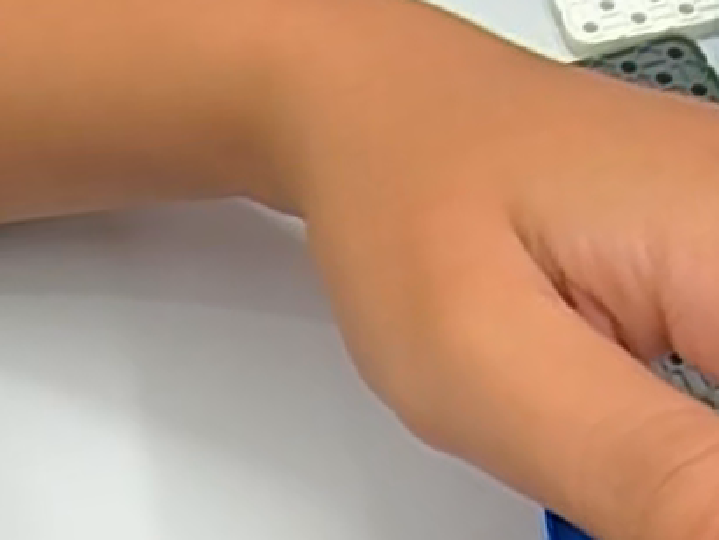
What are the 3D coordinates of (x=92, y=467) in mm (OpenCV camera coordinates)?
(-54, 40, 264)

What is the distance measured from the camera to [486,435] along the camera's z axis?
0.138 metres

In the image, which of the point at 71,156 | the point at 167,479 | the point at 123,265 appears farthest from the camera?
the point at 123,265

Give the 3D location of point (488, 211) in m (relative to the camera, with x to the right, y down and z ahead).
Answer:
(0.015, -0.007, 0.147)

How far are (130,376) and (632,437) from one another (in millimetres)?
165

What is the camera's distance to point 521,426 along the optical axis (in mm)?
134

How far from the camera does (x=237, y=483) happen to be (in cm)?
25.8

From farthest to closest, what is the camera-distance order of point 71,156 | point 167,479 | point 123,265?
1. point 123,265
2. point 167,479
3. point 71,156

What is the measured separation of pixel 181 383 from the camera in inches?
10.62

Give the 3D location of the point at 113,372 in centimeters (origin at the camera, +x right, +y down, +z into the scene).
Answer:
(-5.2, 2.2, 27.2)

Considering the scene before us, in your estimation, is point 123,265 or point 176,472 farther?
point 123,265

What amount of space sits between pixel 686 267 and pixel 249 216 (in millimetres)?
167

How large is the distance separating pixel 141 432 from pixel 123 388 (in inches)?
0.43

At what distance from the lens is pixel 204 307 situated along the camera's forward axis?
27.8 centimetres

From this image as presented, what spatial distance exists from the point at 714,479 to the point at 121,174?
141 mm

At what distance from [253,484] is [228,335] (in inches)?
1.35

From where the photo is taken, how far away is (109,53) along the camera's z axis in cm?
21.5

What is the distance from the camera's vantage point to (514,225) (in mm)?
145

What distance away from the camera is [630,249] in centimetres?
13.7

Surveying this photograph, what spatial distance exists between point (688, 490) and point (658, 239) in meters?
0.029

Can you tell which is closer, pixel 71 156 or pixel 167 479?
pixel 71 156

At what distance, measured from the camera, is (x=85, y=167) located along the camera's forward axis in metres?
0.233

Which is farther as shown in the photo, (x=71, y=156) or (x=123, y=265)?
(x=123, y=265)
